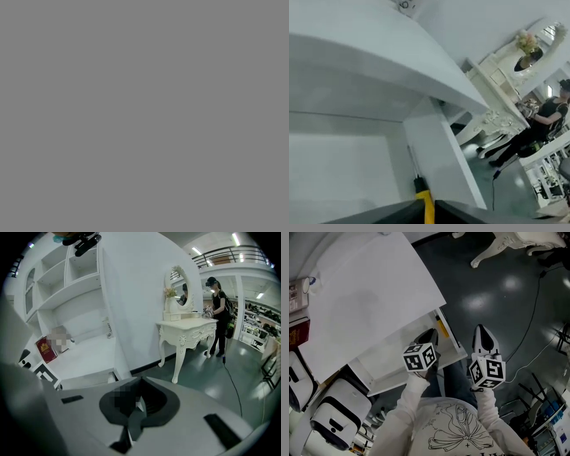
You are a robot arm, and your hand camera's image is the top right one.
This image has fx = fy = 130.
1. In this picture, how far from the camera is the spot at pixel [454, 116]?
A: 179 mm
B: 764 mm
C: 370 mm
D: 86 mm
A
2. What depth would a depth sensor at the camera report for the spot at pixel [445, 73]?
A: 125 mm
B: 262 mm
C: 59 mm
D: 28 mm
A
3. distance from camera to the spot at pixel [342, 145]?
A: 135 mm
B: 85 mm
A
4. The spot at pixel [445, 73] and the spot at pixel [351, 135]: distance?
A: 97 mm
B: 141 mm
B
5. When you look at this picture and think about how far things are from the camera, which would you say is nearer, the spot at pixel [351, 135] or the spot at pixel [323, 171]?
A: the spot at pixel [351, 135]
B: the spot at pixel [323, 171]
B
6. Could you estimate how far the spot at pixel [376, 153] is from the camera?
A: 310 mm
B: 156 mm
B
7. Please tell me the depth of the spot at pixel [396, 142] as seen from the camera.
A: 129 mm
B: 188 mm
B
